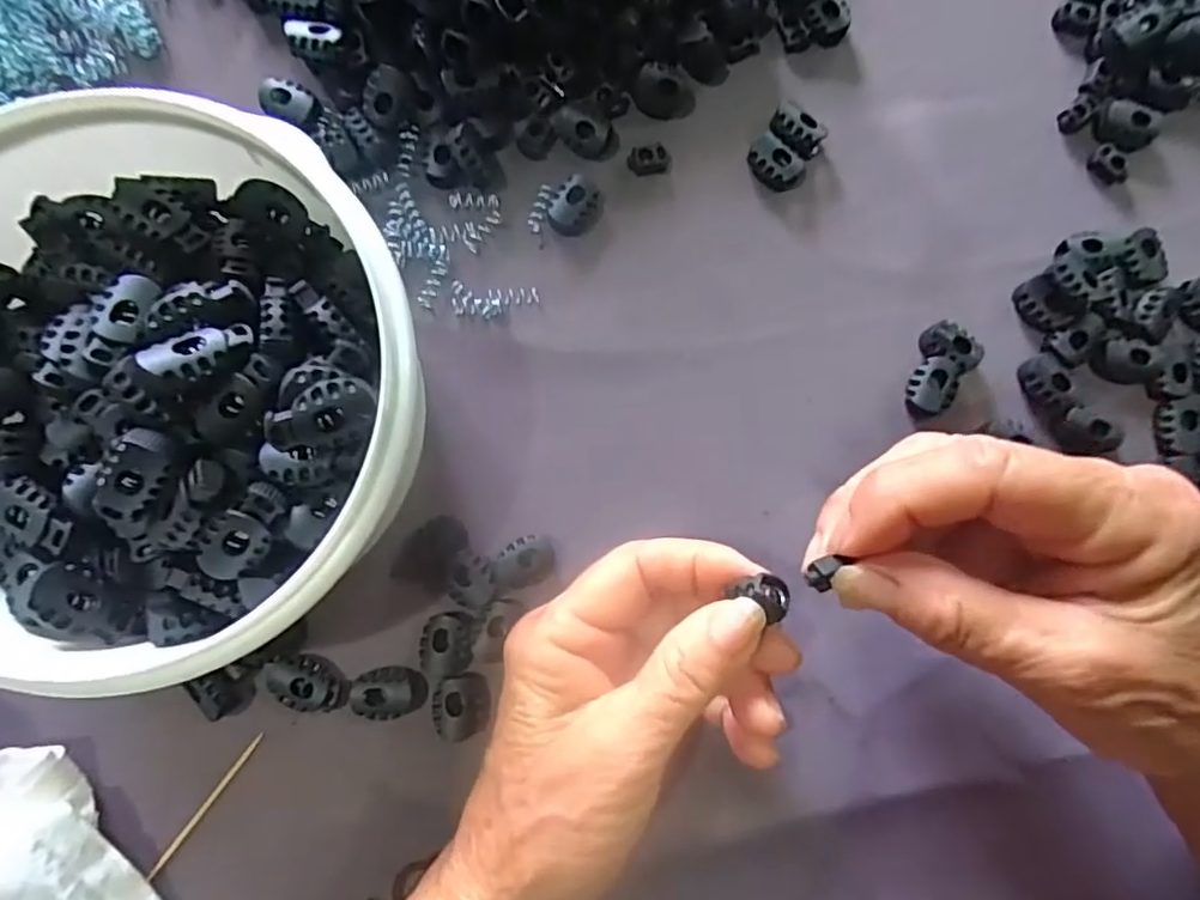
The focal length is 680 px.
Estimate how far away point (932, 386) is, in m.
0.254
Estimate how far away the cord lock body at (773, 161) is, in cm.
26.7
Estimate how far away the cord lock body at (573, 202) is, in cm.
26.4
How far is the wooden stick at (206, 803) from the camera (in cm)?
24.0
